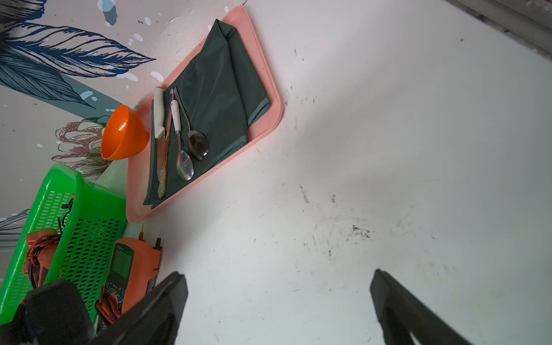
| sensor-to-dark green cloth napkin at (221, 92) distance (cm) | 31.5 |
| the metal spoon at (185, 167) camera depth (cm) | 32.9 |
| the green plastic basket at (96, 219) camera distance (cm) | 35.8 |
